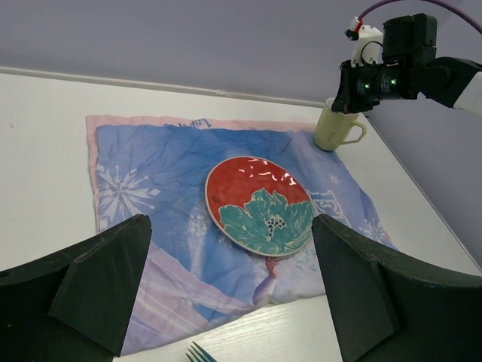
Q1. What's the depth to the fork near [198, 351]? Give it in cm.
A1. Somewhere near 37.4 cm.

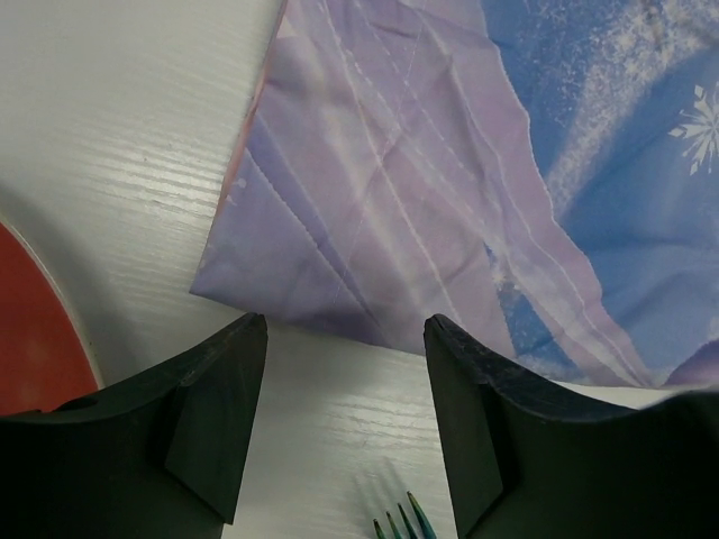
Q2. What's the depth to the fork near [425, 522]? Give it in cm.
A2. Somewhere near 18.6 cm.

